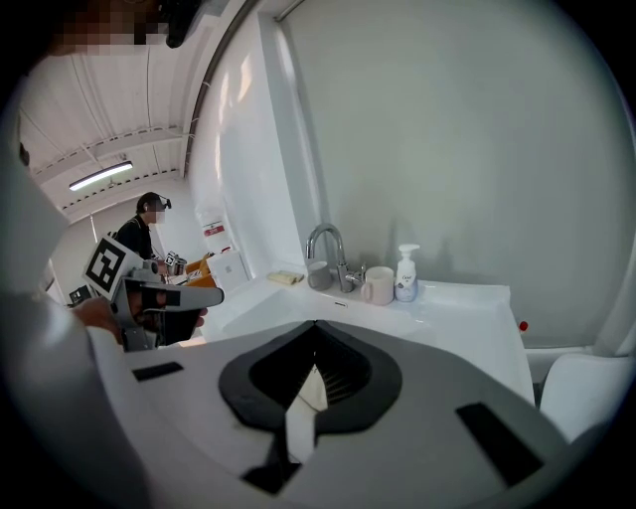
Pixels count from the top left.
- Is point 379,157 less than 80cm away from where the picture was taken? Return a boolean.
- True
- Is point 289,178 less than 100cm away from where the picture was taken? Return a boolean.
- True
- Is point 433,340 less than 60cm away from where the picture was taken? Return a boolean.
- True
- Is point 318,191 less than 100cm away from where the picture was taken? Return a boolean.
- True
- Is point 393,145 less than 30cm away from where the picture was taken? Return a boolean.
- False
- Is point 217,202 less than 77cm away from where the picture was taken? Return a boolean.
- False
